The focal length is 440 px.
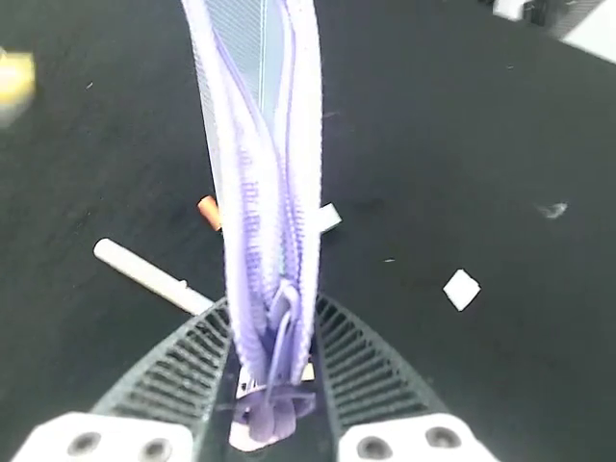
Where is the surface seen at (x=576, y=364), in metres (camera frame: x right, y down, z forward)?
(0.201, 0.101, 0.321)

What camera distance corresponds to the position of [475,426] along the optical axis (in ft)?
0.984

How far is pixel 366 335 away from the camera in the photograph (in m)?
0.106

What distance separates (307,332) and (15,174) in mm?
297

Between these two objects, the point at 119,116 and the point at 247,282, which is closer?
the point at 247,282

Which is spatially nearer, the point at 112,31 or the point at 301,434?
the point at 301,434

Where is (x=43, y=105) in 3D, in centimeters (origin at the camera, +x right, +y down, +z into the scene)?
(-19.5, -9.1, 33.0)

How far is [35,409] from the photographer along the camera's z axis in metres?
0.274

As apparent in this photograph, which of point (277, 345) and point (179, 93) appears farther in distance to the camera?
point (179, 93)

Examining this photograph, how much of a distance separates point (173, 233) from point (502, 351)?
25.3 centimetres

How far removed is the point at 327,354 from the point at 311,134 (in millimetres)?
52

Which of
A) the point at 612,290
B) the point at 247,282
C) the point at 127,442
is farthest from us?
the point at 612,290

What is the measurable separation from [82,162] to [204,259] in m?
0.116

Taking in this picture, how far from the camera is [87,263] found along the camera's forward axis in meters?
0.302

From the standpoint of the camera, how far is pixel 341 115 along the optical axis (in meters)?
0.357

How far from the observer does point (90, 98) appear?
1.101 feet

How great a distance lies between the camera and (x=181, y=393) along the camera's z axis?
0.292ft

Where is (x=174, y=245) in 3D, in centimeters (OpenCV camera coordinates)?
(-9.2, 1.4, 31.2)

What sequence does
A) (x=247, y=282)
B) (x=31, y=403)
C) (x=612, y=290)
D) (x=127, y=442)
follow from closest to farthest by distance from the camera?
(x=127, y=442)
(x=247, y=282)
(x=31, y=403)
(x=612, y=290)

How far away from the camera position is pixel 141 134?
0.332 metres

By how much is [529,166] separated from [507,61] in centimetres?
10.2

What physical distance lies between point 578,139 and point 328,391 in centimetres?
38.4

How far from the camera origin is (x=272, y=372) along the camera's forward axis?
0.357ft
